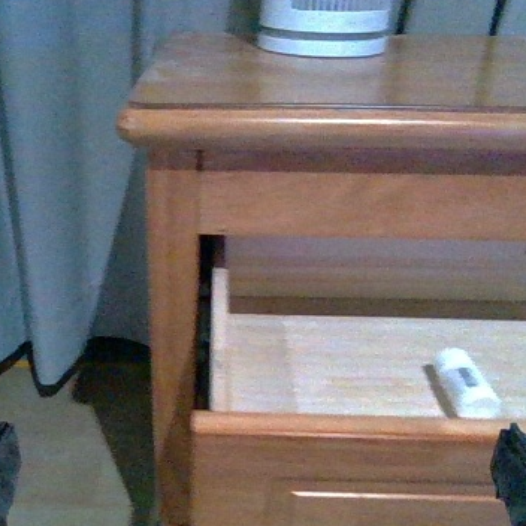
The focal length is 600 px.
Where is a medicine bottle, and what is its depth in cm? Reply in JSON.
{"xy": [463, 383], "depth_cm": 41.0}
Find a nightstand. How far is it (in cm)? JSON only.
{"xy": [172, 301], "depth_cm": 41.7}
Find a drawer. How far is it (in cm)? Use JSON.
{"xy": [423, 480], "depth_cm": 30.5}
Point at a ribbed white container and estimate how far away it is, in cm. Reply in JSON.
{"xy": [326, 2], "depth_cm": 52.5}
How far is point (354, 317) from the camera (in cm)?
52.0
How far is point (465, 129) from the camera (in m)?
0.34
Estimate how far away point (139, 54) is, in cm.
66.6
